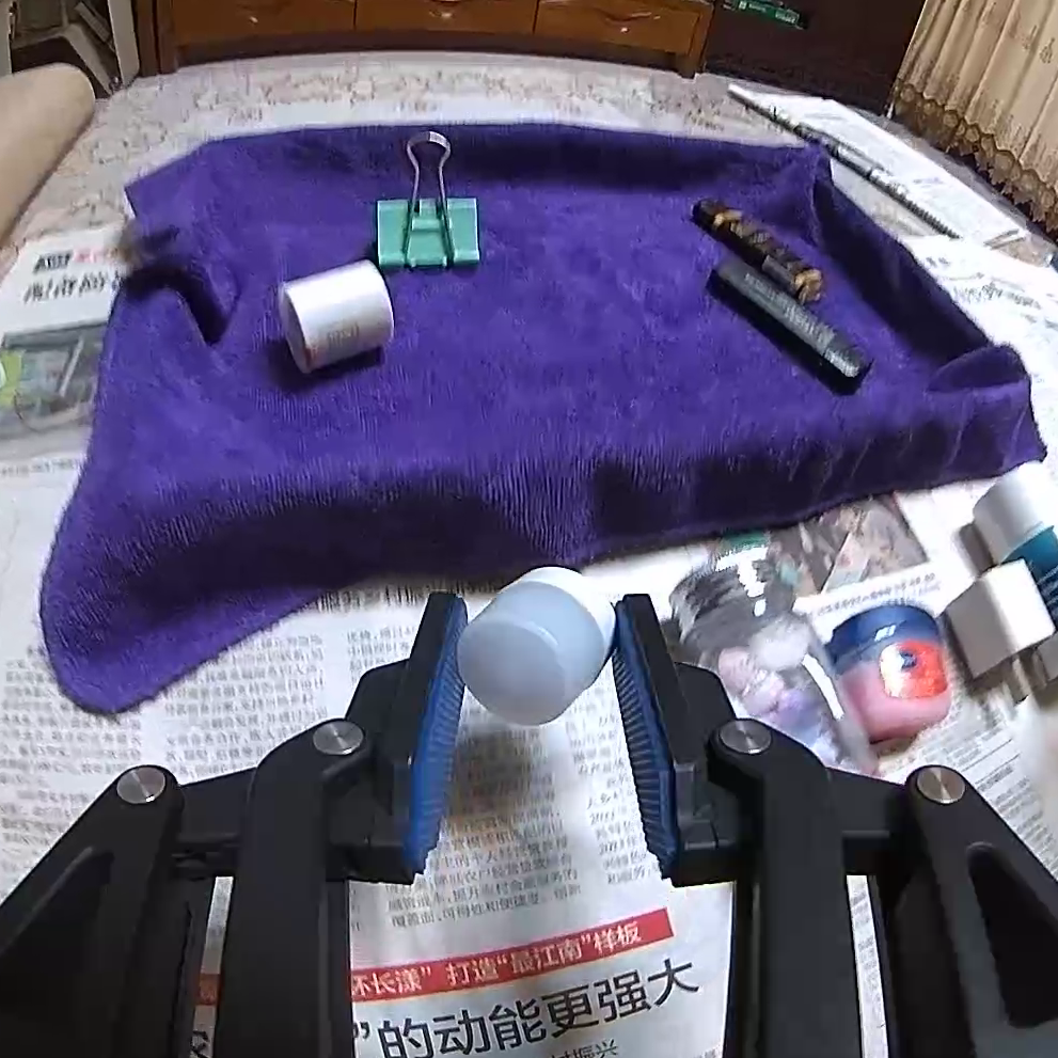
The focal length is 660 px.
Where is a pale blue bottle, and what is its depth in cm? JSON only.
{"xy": [536, 646], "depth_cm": 9.8}
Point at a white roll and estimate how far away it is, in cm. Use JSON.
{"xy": [333, 316], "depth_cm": 19.5}
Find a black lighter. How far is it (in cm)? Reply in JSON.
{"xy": [793, 325], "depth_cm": 25.4}
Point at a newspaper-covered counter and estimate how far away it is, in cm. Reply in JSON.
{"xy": [226, 730], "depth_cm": 13.4}
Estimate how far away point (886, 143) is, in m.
0.555
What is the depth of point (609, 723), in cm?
15.2
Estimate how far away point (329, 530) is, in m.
0.148
